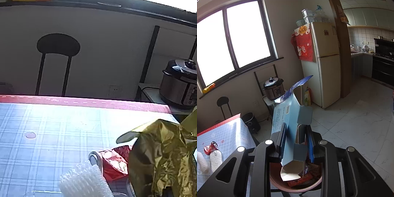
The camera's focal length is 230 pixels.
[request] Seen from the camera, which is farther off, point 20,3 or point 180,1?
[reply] point 180,1
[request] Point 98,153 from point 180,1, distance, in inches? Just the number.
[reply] 60.2
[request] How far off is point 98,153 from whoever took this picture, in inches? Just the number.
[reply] 15.6
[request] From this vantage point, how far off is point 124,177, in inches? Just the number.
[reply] 14.9
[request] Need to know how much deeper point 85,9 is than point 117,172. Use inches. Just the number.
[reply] 36.3
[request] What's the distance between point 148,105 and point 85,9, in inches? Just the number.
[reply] 34.0
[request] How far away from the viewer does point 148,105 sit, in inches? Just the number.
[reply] 27.1
